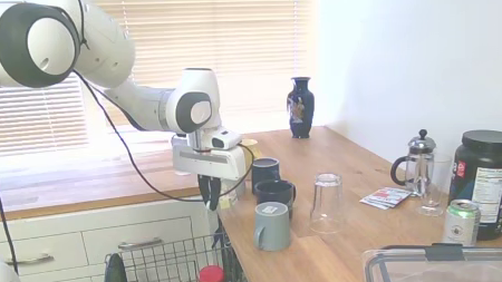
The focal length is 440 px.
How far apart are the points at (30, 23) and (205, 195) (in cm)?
63.8
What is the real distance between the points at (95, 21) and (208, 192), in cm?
52.7
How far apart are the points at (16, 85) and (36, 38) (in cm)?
8.9
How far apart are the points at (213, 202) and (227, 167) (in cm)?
11.7
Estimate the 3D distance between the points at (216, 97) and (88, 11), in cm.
38.4
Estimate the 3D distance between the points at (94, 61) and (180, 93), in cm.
24.0
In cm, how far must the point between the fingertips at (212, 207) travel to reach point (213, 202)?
2.9
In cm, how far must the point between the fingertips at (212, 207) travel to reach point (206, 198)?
3.1
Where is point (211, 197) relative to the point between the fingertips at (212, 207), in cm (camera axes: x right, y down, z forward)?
-0.1, -2.6, -2.6
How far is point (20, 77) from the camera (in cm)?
55.3
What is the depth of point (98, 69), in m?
0.707
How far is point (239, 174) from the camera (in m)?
1.018
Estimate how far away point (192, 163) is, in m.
1.079
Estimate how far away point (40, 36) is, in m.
0.534
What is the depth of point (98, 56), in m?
0.687
